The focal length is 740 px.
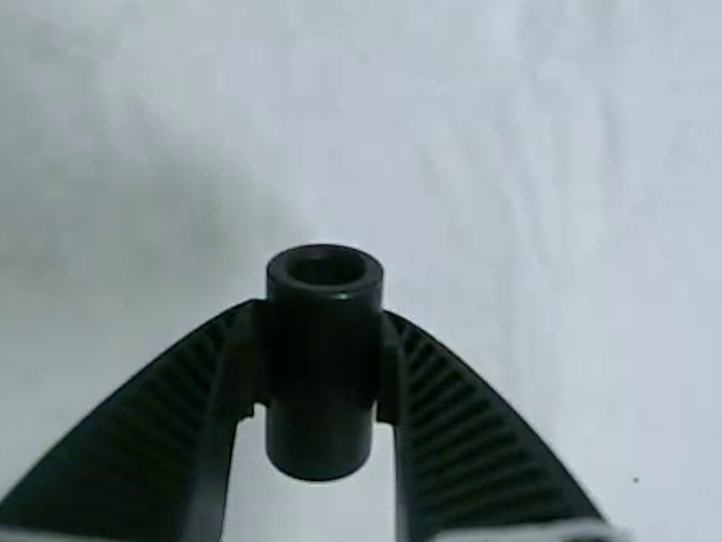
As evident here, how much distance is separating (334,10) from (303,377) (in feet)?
0.28

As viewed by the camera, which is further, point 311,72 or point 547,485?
point 311,72

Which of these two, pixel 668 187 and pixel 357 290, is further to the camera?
pixel 668 187

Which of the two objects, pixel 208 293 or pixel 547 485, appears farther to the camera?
pixel 208 293

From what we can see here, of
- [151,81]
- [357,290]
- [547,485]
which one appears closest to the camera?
[547,485]

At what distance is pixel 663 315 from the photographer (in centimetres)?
17.5

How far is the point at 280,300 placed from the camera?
12.5 centimetres

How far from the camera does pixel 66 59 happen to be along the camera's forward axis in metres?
0.16

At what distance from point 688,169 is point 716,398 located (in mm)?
54

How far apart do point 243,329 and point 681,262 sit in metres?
0.11

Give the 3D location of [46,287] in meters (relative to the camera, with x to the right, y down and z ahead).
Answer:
(-0.073, 0.004, 0.170)

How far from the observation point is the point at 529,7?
16.6 centimetres

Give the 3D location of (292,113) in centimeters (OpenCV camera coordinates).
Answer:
(-1.6, -3.6, 16.7)

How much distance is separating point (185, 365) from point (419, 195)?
7.5 centimetres

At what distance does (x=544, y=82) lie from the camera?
168 millimetres

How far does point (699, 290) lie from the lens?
0.572 ft

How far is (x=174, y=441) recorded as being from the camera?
98 millimetres

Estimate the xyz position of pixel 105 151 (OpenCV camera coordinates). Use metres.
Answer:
(-0.058, -0.027, 0.166)

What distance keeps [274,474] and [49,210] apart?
0.08 metres

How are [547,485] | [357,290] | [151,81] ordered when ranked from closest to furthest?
[547,485] < [357,290] < [151,81]

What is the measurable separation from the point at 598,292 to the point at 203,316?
9.2 centimetres

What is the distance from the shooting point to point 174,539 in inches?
3.20

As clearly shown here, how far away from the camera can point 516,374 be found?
175 mm
